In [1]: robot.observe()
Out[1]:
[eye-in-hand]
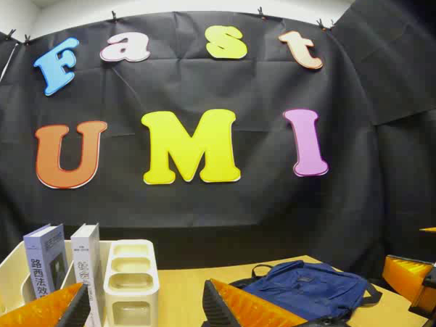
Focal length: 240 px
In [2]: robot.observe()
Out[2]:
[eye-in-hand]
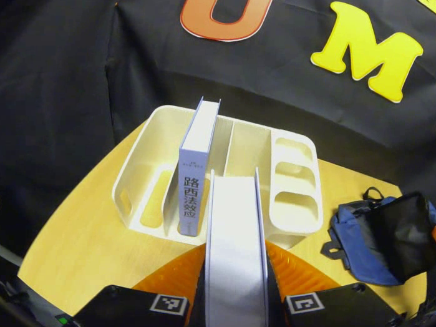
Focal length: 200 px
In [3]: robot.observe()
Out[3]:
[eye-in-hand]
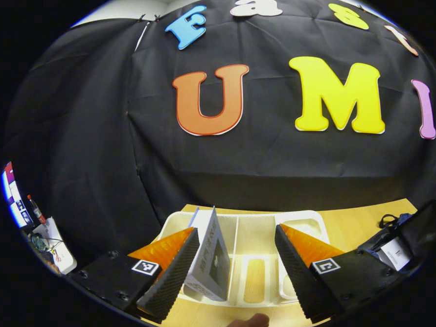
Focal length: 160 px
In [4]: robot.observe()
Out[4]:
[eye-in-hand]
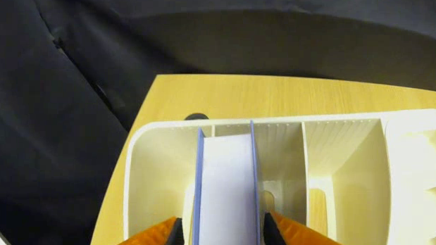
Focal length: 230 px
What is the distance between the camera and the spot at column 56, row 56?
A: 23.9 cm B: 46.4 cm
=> B
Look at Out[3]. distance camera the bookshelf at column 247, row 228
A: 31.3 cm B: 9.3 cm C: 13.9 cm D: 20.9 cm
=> A
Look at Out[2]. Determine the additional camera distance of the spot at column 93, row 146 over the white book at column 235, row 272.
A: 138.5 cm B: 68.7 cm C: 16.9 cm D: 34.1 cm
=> B
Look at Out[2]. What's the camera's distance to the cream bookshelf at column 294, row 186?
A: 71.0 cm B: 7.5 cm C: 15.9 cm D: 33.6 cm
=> D
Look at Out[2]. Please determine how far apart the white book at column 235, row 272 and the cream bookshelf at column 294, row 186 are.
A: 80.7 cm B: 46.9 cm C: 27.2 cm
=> C
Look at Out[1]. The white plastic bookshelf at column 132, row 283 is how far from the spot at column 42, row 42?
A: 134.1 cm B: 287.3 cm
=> A
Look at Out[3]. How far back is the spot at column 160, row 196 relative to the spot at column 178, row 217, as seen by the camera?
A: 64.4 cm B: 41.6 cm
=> B
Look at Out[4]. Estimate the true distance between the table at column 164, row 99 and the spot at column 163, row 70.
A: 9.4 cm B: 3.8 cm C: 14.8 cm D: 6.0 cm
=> A
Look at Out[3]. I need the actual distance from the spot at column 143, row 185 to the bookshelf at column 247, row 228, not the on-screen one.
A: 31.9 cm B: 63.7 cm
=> B
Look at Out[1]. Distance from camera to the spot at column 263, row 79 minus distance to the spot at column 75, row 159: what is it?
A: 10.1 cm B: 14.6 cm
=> B
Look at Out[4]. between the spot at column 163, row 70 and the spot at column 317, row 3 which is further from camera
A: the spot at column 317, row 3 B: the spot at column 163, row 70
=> B
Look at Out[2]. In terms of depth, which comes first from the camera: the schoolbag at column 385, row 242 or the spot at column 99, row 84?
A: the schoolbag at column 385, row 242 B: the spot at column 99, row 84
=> A
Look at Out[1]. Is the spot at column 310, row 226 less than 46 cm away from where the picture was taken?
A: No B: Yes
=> A
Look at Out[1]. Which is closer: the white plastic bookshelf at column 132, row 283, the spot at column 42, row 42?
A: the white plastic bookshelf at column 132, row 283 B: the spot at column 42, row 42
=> A
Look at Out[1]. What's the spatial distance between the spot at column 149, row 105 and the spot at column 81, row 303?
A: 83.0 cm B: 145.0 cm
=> A
